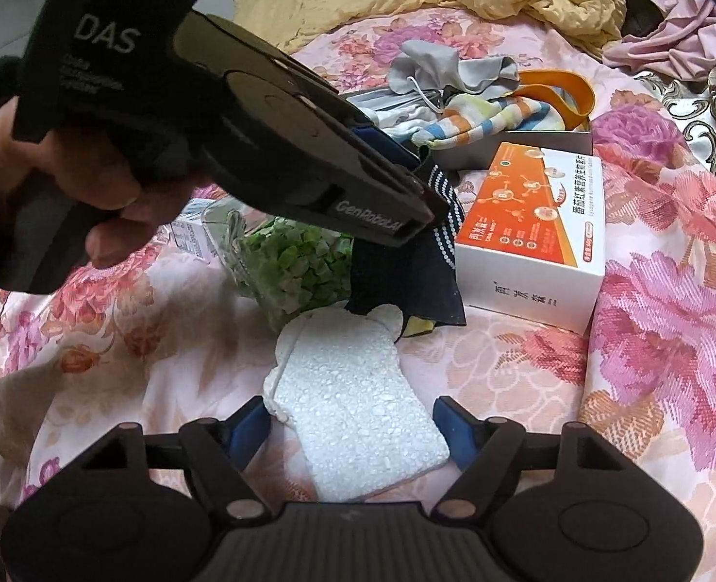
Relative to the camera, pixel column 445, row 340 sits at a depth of 174 mm.
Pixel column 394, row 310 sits 186 mm from the camera.
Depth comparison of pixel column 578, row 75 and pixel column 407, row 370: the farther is pixel column 578, row 75.
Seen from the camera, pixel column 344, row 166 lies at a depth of 84 mm.
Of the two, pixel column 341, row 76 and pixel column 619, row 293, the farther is pixel column 341, row 76.
